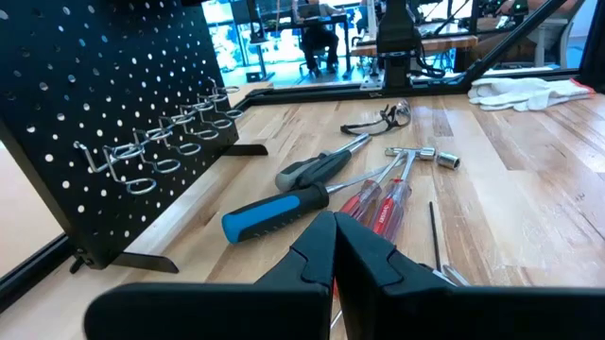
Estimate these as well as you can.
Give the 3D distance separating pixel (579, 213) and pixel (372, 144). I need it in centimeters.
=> 27.7
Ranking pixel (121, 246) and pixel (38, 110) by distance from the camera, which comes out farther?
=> pixel (121, 246)
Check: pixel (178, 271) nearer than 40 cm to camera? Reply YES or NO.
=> YES
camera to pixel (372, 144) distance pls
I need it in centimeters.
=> 51.1
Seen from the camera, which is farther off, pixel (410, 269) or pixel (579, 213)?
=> pixel (579, 213)
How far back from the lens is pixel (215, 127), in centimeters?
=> 45.5
